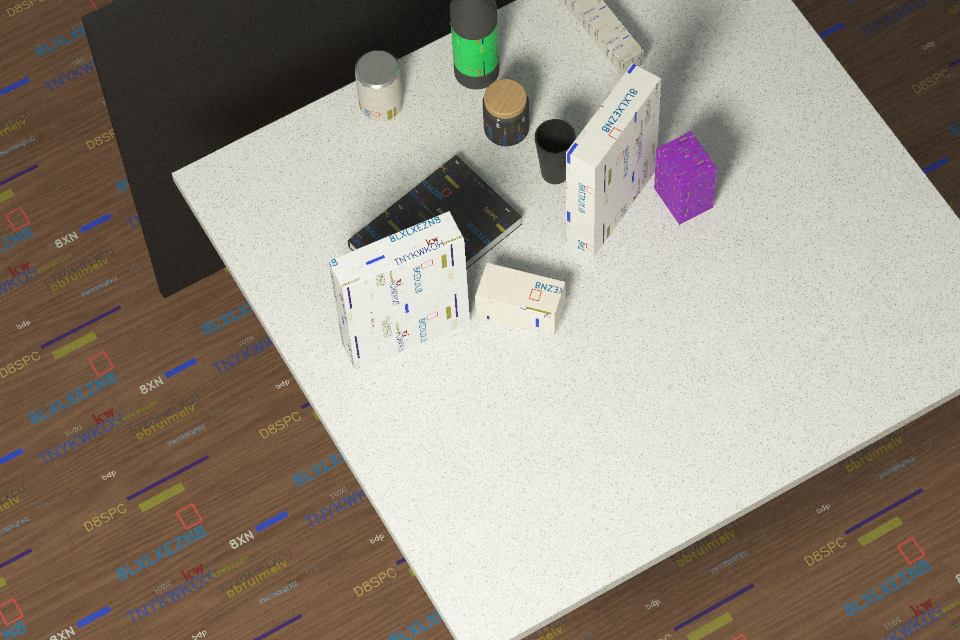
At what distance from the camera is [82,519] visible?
16.875 ft

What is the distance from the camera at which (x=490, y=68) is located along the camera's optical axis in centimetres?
450.3

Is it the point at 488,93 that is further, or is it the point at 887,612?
the point at 887,612

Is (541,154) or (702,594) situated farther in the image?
(702,594)

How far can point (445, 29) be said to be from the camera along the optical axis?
510.0 centimetres

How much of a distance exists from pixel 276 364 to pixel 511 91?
107.0 cm

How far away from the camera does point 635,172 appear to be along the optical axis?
14.289ft

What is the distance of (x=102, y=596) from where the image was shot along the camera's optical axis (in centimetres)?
507.1

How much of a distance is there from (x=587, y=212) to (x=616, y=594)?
102.7 cm

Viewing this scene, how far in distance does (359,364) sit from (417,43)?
0.98m

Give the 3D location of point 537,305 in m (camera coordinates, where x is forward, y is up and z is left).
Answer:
(4.277, 0.023, -0.090)

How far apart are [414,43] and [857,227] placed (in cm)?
106.3

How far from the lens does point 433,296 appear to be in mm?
4214

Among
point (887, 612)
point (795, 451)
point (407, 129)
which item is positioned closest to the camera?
point (795, 451)

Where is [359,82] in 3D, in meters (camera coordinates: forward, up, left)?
(4.436, 0.387, 0.196)

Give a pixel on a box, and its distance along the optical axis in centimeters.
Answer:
(685, 177), 430.7 centimeters

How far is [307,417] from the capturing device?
5.23 m

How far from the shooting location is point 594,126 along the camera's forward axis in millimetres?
4175
